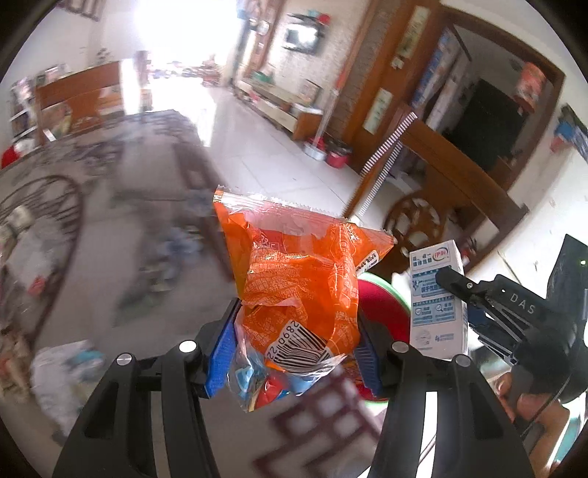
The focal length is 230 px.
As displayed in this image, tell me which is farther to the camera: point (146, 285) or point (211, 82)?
point (211, 82)

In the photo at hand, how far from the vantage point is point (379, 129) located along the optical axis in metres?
1.861

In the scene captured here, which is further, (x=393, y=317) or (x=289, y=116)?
(x=289, y=116)

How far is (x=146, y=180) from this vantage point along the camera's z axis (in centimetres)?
30.0

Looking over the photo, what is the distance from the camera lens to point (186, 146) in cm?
39.2

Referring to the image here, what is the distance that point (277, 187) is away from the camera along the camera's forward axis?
1.662 m

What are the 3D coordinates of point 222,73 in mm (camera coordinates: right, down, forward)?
(-1472, -3566, 3433)

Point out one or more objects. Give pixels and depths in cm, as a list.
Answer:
- orange snack wrapper (294,272): 9.8 cm

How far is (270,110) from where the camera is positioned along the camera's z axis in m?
2.489

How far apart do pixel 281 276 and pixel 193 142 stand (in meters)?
0.441

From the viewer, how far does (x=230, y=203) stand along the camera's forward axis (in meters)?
0.123

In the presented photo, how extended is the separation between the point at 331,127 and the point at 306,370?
255.8 cm

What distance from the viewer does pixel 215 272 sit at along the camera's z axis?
23.7 cm

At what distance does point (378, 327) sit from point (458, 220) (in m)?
3.034

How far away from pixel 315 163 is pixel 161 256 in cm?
210.3

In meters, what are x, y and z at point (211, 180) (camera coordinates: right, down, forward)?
(-0.134, -0.109, 0.338)

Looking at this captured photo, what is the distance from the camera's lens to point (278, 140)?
225.7 cm

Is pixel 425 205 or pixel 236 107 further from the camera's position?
pixel 236 107
